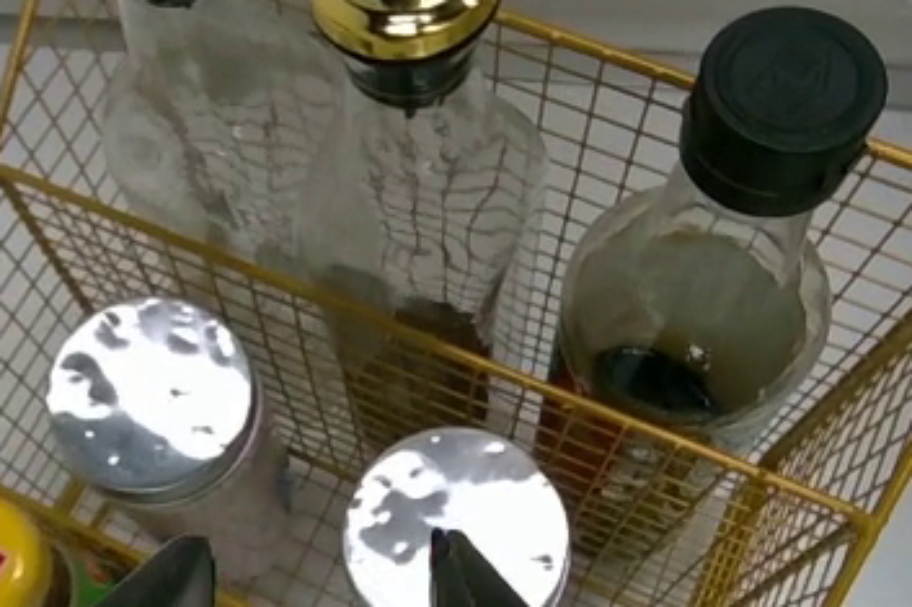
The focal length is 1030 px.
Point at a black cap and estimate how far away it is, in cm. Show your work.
Location: (781, 107)
Opposite edges: (732, 210), (824, 14)
Size in pixels = sqrt((824 - 732)**2 + (210 - 14)**2) = 217 px
Actual size ~ 3.6 cm
Distance = focal length * actual size / size in pixels = 1030 * 3.6 / 217 = 17.1 cm
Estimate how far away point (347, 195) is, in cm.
24.9
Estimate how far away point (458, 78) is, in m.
0.195
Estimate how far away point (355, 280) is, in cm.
26.9
